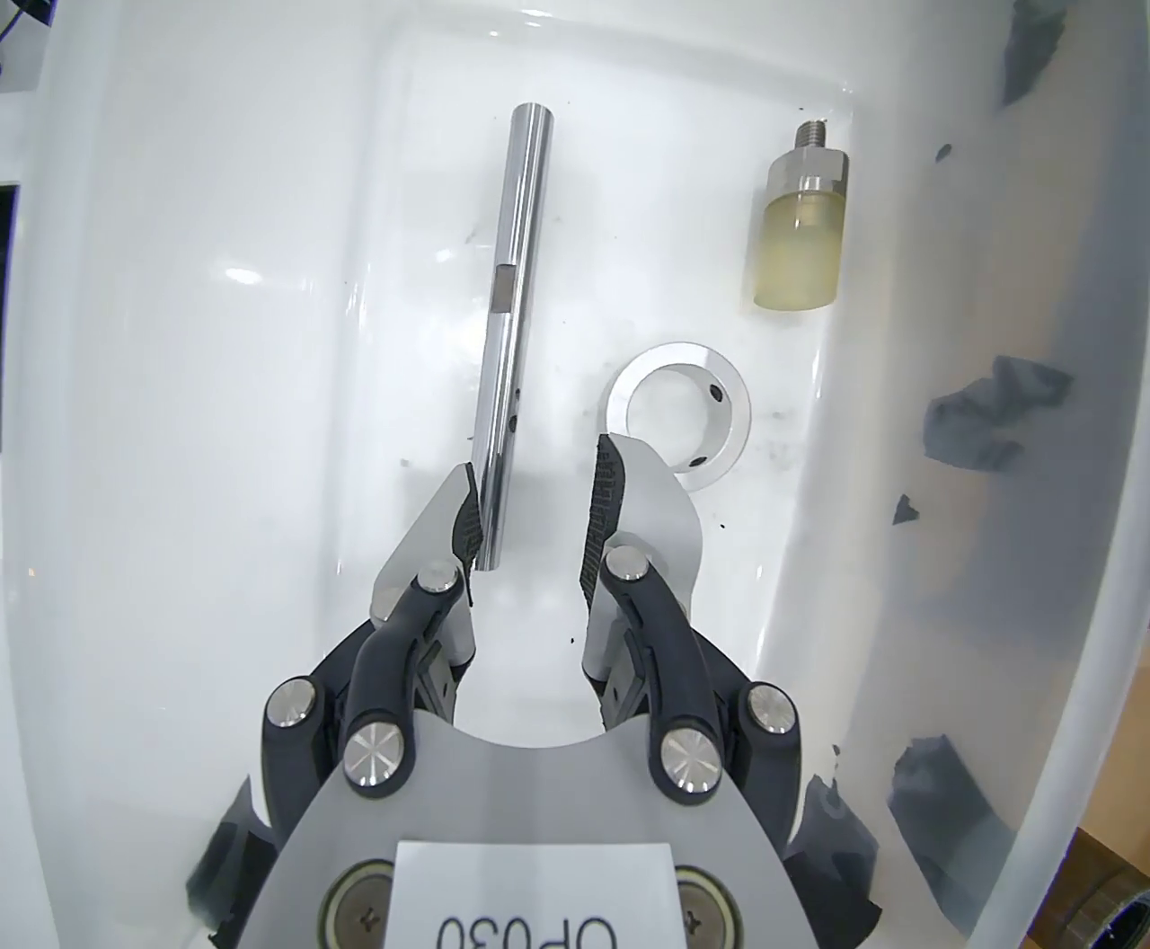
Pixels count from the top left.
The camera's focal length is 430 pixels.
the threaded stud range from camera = 136 mm
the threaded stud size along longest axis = 61 mm
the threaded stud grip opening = 26 mm
